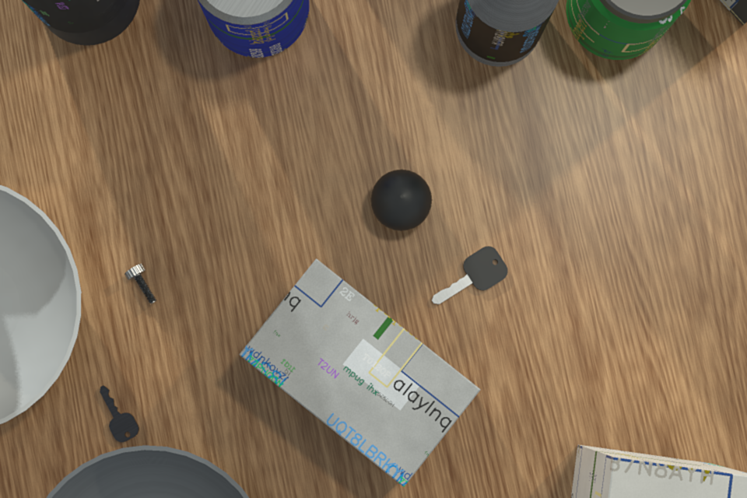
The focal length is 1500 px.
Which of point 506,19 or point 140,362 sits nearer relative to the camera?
point 506,19

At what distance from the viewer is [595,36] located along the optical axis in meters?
1.028

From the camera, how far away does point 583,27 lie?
40.78 inches

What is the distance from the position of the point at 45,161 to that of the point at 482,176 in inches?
12.26

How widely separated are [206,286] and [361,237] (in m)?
0.115

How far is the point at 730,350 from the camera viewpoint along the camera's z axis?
105.9 cm

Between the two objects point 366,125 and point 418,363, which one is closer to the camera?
point 418,363

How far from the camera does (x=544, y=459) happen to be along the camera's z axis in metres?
1.053

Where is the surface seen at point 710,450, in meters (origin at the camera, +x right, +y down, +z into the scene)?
(0.237, 0.142, 1.053)

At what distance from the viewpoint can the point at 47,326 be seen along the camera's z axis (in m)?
1.048

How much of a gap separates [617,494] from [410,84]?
341mm

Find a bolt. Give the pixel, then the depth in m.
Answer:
(141, 282), 1.053 m

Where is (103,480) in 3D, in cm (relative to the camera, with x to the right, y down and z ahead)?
(-18.5, 15.9, 102.8)

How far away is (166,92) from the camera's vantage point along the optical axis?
1.074 metres

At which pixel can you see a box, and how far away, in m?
(359, 372), 0.987 m

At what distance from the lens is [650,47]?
3.457 feet

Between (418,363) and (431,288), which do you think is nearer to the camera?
(418,363)

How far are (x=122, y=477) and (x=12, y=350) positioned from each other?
0.120m

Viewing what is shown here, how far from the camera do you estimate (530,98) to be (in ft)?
3.523
